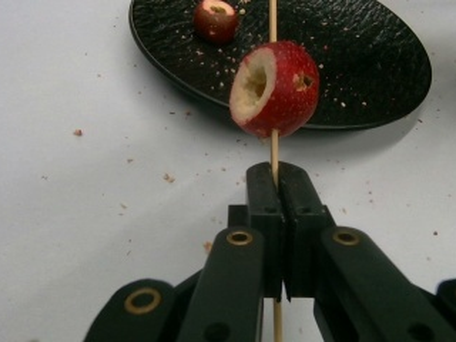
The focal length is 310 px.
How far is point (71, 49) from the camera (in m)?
0.198
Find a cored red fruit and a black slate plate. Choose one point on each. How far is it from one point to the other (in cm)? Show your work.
Cored red fruit: at (272, 103), depth ≈ 8.2 cm
Black slate plate: at (364, 46), depth ≈ 23.6 cm
Offset in the image plane ≈ 11.6 cm
Depth offset = 23.6 − 8.2 = 15.4 cm
Straight-line distance = √(offset in the image plane² + depth offset²) = √(11.6² + 15.4²) = 19.3 cm
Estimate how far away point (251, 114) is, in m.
0.089
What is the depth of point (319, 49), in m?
0.228
